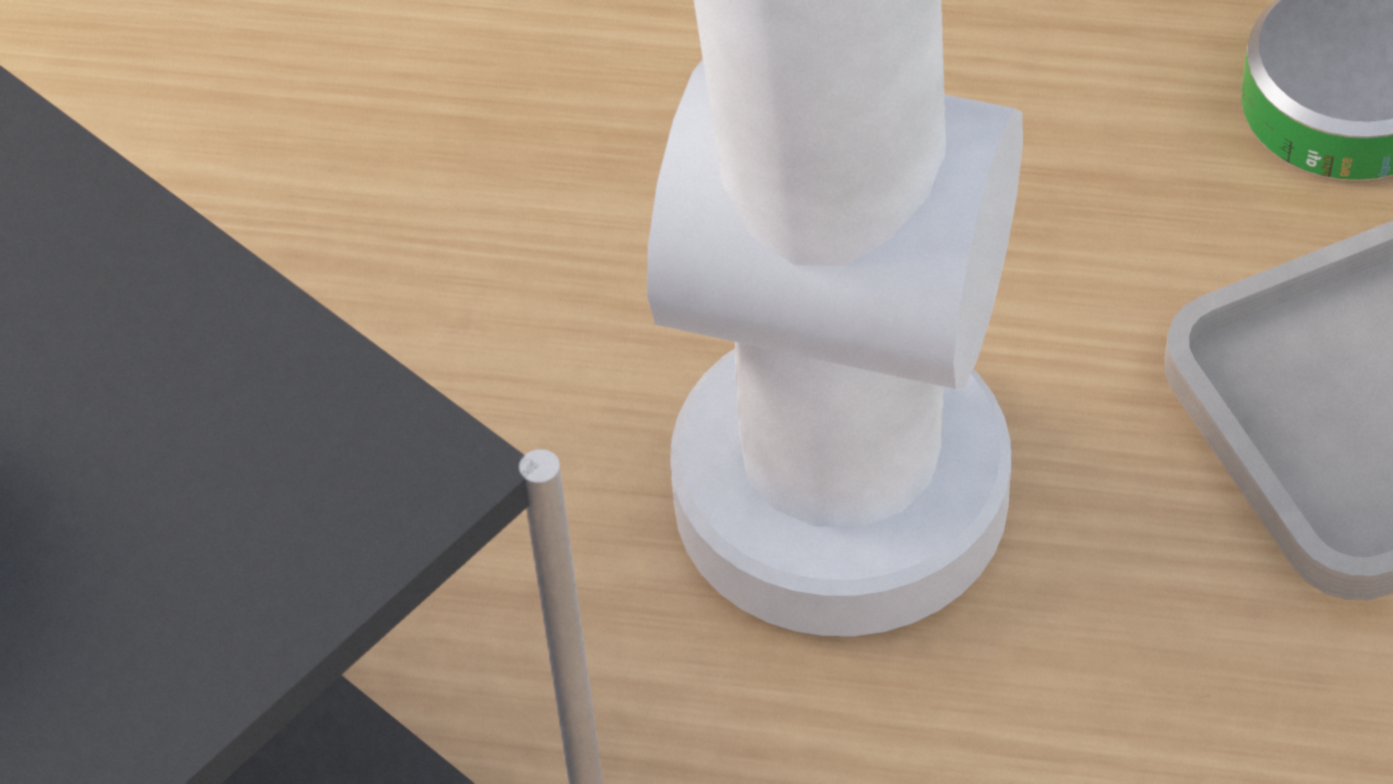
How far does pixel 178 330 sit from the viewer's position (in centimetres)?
87.9

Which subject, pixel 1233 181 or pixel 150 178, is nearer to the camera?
pixel 150 178

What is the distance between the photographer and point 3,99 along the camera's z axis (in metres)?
0.94

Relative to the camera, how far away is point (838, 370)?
3.366 feet

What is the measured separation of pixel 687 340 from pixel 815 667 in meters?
0.16

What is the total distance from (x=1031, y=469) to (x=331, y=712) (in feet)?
0.90

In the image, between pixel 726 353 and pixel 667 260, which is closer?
pixel 667 260

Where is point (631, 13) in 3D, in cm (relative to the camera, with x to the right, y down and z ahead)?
(-2.7, -16.0, 130.2)

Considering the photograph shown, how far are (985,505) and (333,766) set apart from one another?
248 mm

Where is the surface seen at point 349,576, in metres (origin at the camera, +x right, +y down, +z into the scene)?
(-0.093, 0.049, 0.827)

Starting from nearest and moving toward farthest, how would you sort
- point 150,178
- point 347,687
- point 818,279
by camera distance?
point 150,178 < point 818,279 < point 347,687

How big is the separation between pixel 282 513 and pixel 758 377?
0.25 meters

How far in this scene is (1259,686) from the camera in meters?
1.09

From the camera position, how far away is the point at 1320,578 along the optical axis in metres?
1.11

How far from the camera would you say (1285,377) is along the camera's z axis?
1.17 metres

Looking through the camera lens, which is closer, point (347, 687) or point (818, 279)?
point (818, 279)

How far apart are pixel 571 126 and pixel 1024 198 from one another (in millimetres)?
188

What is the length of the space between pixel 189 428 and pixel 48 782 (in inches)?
4.50

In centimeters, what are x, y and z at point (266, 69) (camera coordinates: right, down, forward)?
(-18.0, -13.5, 129.3)

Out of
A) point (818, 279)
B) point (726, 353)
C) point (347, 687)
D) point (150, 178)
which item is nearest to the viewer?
point (150, 178)

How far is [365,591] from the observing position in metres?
0.82

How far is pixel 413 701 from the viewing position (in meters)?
1.11

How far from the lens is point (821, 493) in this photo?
1.08 m
